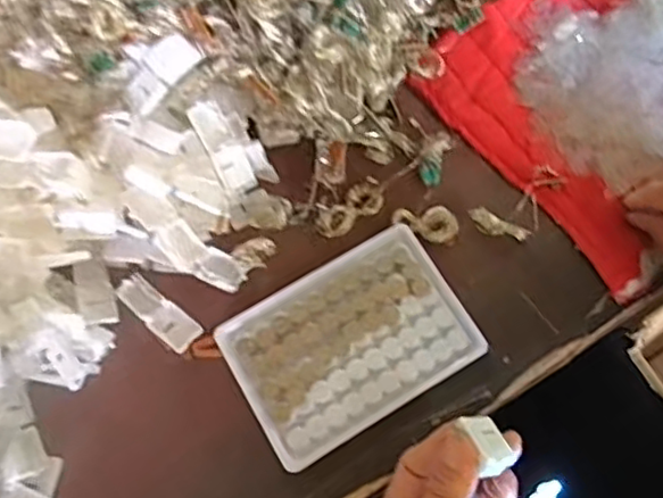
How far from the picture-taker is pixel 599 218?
1.384 ft

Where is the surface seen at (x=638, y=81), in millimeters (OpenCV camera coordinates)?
(201, -110, 447)

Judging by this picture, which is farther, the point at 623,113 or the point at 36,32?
the point at 623,113

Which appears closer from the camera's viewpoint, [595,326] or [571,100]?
[595,326]

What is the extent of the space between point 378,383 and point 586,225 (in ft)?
0.522

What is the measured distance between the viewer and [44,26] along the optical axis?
39.1cm

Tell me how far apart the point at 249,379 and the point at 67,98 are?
0.607 feet

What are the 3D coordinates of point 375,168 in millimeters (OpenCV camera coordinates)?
(30, -50, 453)

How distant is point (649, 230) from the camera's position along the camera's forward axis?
1.314ft

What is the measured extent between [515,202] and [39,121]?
0.266 metres

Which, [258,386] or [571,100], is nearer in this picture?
[258,386]

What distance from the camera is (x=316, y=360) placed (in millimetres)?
411

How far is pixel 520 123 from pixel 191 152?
20.5 cm

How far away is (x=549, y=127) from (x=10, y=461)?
1.204ft

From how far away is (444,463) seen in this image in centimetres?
32.3

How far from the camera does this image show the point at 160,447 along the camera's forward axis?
16.39 inches

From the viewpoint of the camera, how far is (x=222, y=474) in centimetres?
40.0

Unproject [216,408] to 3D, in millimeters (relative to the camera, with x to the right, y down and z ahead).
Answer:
(-62, 90, 414)

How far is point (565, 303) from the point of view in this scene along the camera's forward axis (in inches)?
16.20

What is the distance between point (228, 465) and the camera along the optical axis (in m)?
0.401

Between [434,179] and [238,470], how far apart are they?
207 mm
